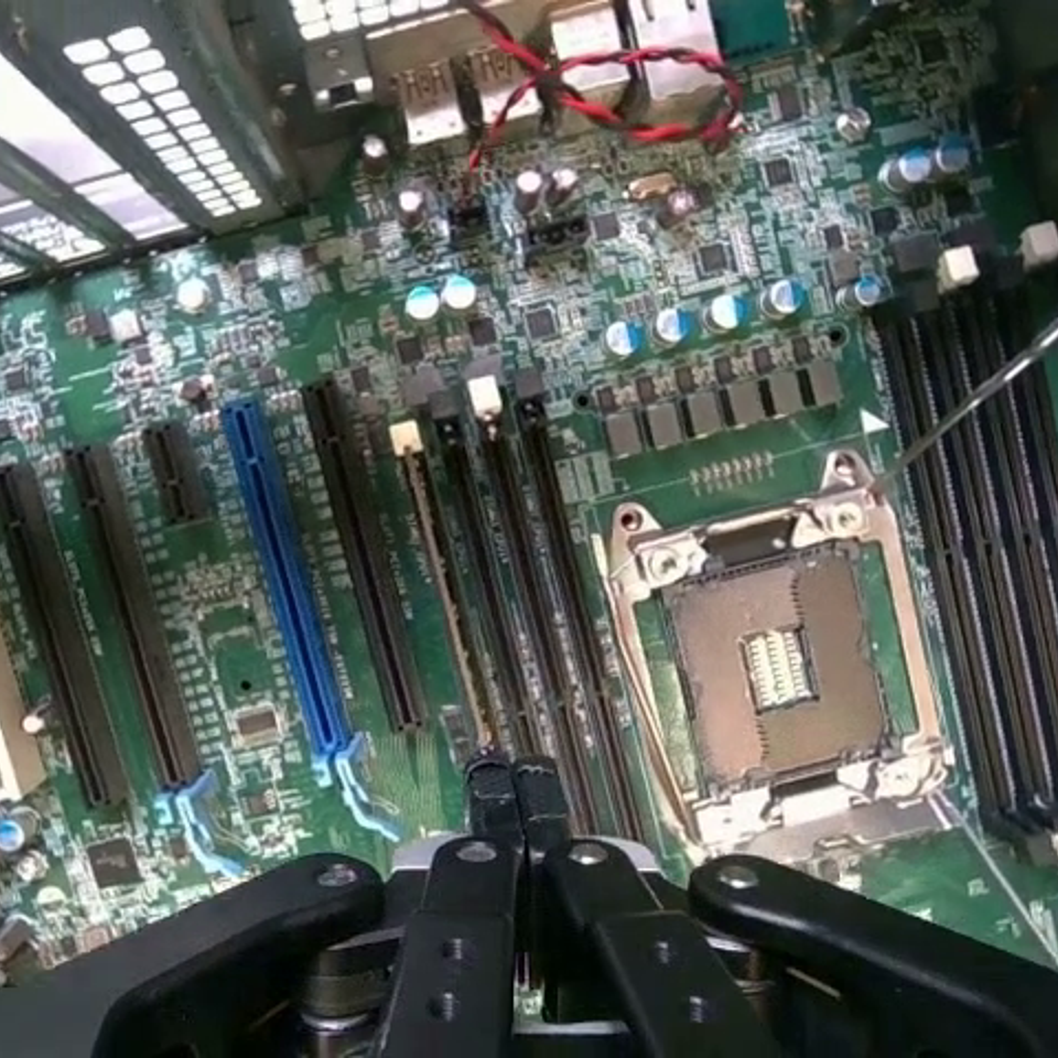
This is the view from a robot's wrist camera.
Operator: Of right or left, which half of the picture lacks the empty processor socket?
Robot: Left
Operator: If a divider is placed between the thin brownish strip and the empty processor socket, on which side of it in the image does the thin brownish strip end up, left or right?
Robot: Left
Operator: Is the motherboard at x=23, y=375 less or more of a hazard to an arm working on the right side of the view than to one on the left?
Robot: Less
